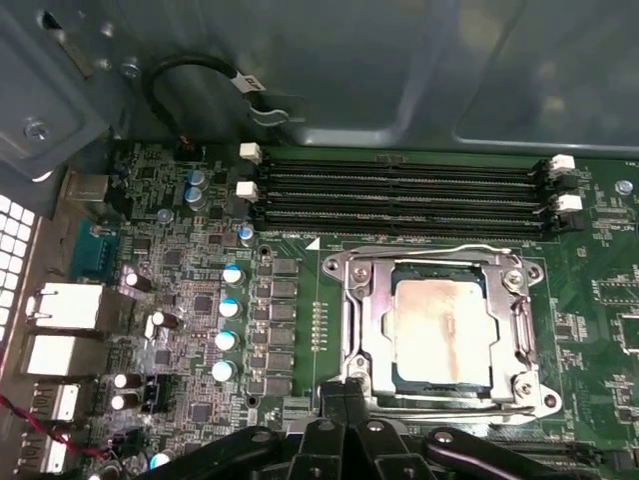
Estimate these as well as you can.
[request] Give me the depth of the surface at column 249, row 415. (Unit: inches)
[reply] I'd estimate 6 in.
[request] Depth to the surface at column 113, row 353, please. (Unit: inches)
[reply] I'd say 7 in.
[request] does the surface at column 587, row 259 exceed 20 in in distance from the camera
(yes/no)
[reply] no
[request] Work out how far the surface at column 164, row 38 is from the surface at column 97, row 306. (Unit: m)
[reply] My estimate is 0.10 m.
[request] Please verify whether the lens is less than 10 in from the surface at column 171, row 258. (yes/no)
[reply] yes
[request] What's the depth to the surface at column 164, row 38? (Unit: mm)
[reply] The surface at column 164, row 38 sits about 143 mm away.
